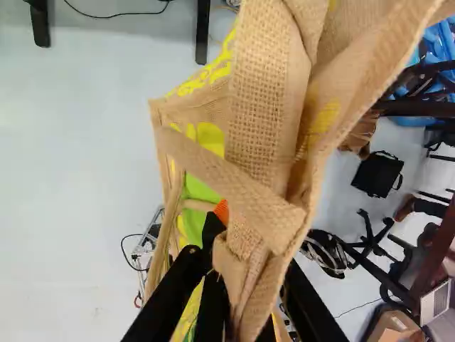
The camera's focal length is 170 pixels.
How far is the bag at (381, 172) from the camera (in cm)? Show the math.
True size ≈ 37.9 cm
Edges: (370, 196), (391, 154)
Apparent size = √((391 - 370)² + (196 - 154)²) = 47 px
Depth = focal length × true size / apparent size = 170 × 37.9 / 47 = 137.1 cm
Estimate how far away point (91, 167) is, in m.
1.089
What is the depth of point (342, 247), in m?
1.461
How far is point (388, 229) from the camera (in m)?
1.576
